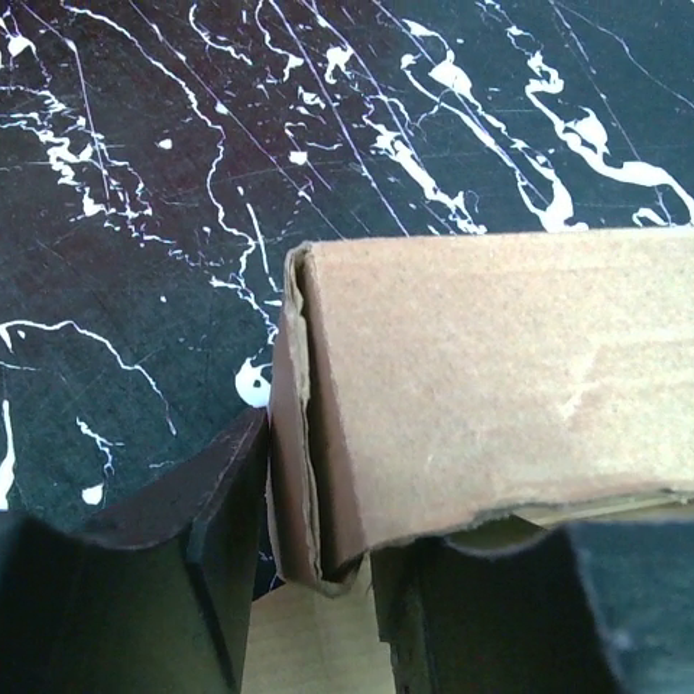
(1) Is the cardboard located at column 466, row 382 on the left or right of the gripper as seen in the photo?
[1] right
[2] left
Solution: 1
